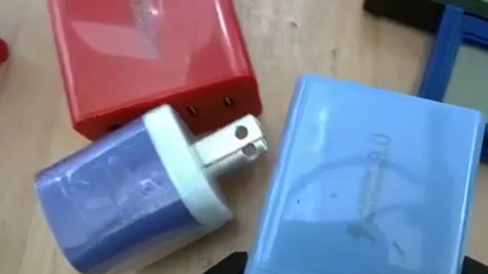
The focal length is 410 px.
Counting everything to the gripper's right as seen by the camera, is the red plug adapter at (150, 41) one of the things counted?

no

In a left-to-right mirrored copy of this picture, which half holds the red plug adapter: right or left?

right

